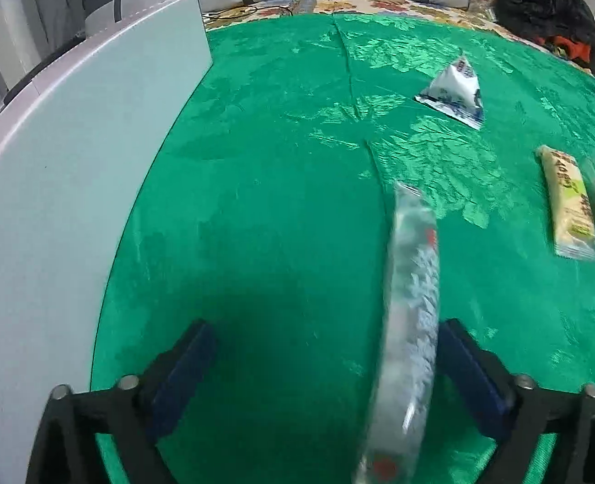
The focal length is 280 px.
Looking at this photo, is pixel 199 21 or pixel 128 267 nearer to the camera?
pixel 128 267

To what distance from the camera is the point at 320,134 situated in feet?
0.59

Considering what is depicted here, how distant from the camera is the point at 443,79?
177 millimetres

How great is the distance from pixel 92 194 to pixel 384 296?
161 millimetres

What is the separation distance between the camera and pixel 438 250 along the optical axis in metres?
0.13

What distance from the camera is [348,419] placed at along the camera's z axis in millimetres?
93

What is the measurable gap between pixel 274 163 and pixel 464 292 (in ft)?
0.42

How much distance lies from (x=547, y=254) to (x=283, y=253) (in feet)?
0.49

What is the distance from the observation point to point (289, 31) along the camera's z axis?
31.5 centimetres

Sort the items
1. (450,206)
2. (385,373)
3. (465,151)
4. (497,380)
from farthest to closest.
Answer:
(465,151) → (450,206) → (385,373) → (497,380)

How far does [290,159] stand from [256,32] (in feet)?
1.03

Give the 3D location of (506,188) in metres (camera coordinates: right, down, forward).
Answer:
(0.132, -0.034, 0.141)

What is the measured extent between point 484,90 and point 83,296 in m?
0.36

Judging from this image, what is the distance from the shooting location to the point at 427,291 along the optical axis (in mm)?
105

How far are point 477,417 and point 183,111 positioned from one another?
287mm

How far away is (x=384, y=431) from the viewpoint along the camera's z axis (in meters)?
0.08

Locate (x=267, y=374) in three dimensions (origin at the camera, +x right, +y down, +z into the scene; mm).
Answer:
(-13, 55, 107)

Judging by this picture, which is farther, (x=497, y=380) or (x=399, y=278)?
(x=399, y=278)

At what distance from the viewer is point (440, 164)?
6.14 inches

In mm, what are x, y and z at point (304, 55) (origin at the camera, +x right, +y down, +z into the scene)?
(4, -204, 260)

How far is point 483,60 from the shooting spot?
248 mm

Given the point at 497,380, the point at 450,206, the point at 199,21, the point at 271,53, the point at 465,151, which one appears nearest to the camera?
the point at 497,380

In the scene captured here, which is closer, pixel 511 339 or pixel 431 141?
pixel 511 339
